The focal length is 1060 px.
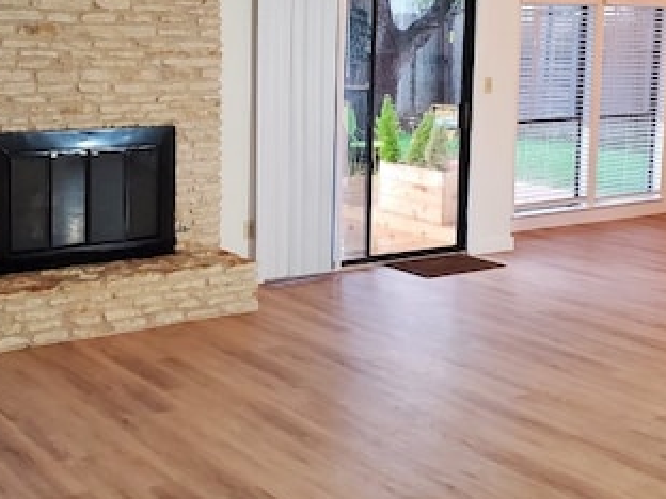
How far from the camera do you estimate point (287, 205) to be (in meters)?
6.71

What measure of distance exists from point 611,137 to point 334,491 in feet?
20.7

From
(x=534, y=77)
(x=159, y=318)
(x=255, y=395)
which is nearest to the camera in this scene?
(x=255, y=395)

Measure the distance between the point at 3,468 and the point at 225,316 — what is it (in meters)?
2.22

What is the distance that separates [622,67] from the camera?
9.27 meters

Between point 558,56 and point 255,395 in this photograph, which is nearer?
point 255,395

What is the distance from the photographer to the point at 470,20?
24.7 ft

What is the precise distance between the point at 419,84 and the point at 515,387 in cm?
306

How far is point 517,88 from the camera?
26.0 feet

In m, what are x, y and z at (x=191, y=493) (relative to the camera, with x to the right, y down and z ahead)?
(-0.49, 0.84, 3.70)

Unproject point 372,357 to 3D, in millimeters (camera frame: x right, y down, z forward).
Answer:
(189, 527, 5306)

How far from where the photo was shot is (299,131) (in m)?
6.66

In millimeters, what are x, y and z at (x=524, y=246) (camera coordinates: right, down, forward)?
(1431, -32, 8179)

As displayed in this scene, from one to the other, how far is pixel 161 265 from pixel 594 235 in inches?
164

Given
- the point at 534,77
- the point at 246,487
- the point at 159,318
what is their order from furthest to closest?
the point at 534,77 → the point at 159,318 → the point at 246,487

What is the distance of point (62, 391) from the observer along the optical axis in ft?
15.3

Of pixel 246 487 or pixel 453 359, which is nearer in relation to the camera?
pixel 246 487

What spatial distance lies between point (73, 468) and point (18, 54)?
245 centimetres

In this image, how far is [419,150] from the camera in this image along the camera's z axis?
756 centimetres

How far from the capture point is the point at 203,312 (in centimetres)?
589

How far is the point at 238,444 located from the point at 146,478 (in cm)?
46

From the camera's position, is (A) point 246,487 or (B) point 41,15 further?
(B) point 41,15

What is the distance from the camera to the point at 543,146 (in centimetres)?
890
